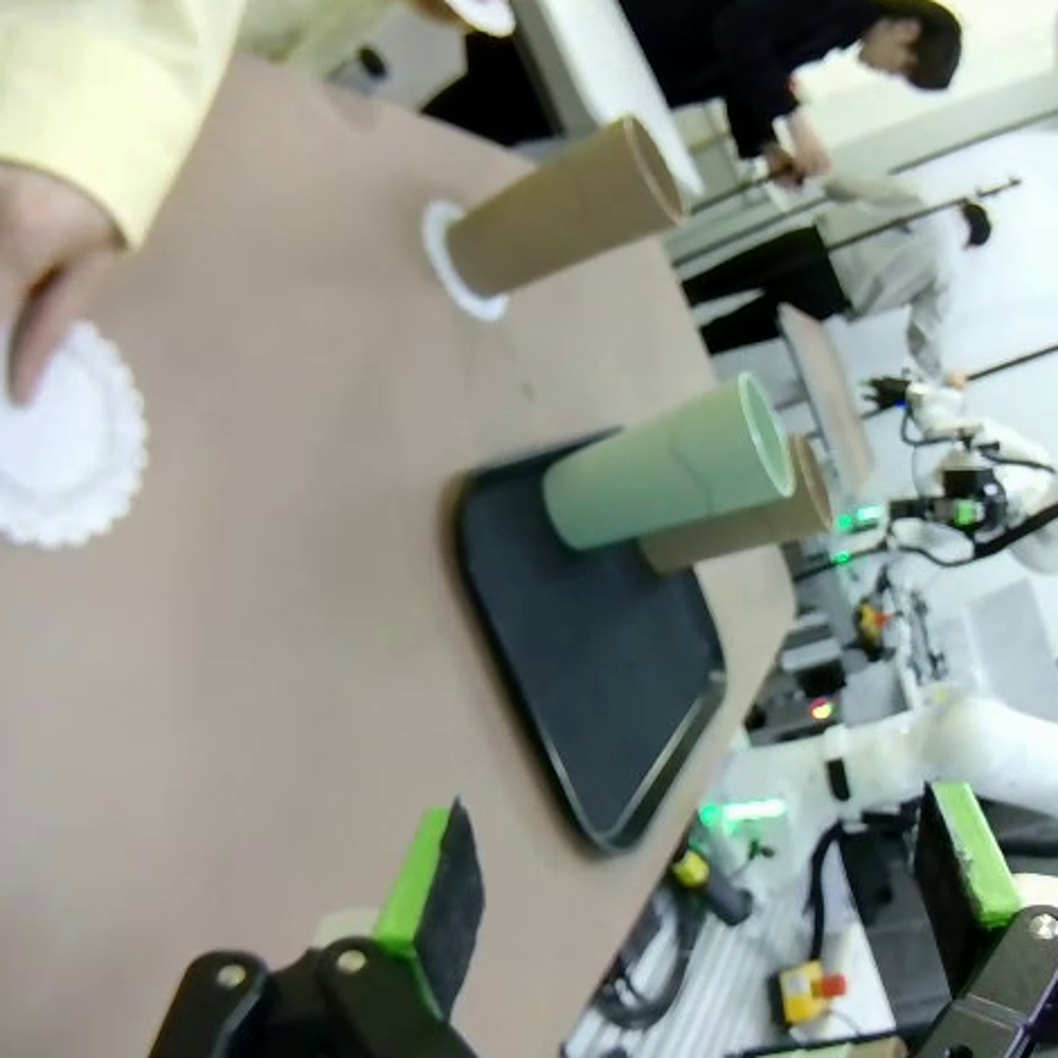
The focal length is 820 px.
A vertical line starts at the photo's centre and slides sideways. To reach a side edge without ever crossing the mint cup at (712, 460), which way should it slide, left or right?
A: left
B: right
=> A
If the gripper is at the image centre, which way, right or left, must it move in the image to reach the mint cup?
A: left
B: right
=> B
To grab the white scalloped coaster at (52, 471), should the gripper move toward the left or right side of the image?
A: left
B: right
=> A
